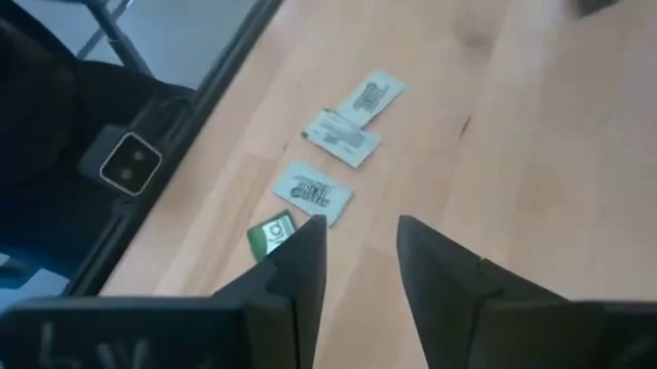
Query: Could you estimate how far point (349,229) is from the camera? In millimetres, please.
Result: 255
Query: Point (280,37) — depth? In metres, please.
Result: 0.358
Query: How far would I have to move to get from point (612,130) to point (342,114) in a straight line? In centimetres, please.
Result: 21.0
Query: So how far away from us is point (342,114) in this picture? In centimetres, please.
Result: 29.9
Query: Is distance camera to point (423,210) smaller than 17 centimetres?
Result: no
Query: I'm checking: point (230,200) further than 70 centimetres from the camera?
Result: no
